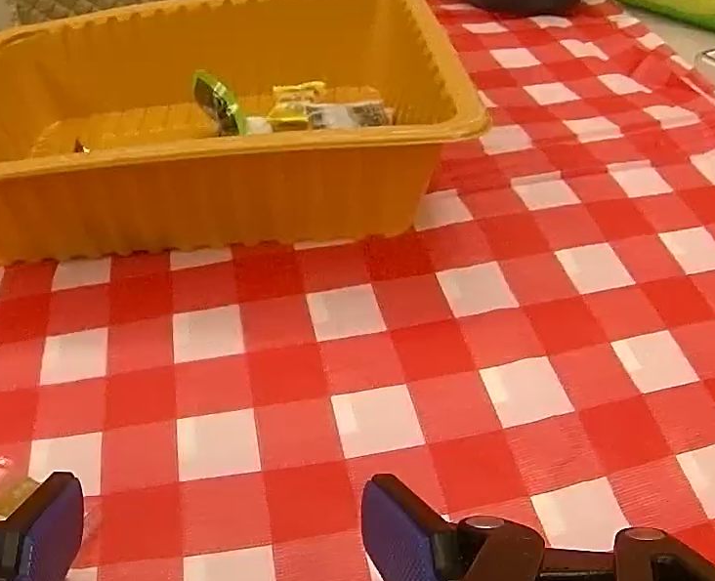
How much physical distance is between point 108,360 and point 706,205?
0.289 m

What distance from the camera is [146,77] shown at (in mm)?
432

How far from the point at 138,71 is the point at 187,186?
185mm

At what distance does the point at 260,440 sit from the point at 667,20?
0.510 metres

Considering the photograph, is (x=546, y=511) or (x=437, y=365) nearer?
(x=546, y=511)

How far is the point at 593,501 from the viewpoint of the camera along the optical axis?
21.9cm

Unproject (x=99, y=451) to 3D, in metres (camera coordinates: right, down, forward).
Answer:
(-0.089, 0.057, 0.240)

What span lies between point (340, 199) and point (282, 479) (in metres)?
0.123

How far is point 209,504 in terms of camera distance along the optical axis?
223mm

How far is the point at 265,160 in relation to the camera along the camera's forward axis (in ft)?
0.909

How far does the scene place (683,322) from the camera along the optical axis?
27.8 centimetres

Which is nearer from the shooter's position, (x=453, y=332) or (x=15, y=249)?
(x=453, y=332)

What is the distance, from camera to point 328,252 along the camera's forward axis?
0.318 m

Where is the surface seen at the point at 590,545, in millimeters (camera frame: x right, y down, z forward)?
(74, 76, 207)

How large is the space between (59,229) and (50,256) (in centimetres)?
2.2

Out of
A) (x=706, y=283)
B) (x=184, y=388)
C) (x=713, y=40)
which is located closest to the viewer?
(x=184, y=388)

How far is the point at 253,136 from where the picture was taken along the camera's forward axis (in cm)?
26.7

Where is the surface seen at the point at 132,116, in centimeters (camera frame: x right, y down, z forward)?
(-13.9, -11.1, 43.5)

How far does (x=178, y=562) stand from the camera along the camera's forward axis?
0.206 metres

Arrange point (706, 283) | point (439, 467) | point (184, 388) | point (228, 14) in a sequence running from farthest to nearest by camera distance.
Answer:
point (228, 14), point (706, 283), point (184, 388), point (439, 467)

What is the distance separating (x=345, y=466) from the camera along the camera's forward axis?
0.769 feet

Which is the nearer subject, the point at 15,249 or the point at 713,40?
the point at 15,249

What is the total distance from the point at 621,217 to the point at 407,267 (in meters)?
0.110
